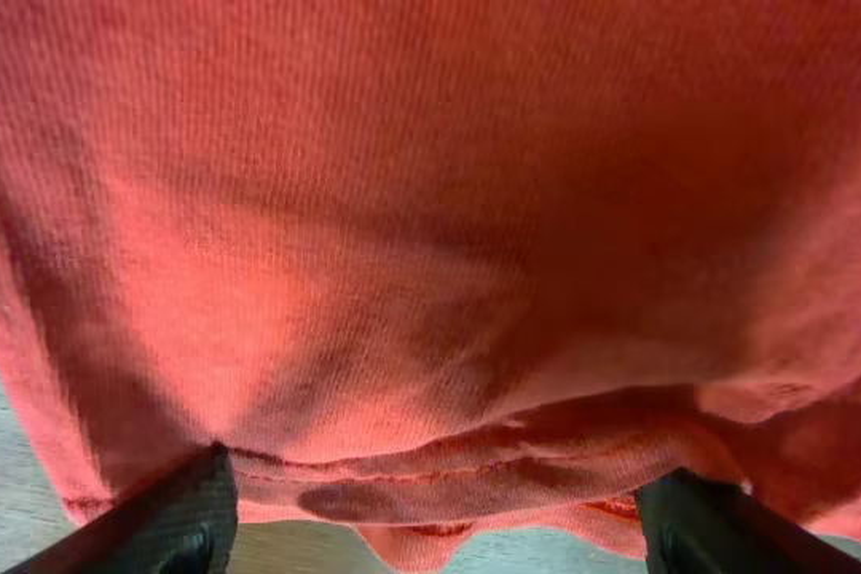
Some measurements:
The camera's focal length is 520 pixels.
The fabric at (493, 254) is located 0.05 m from the end effector's fingertips.
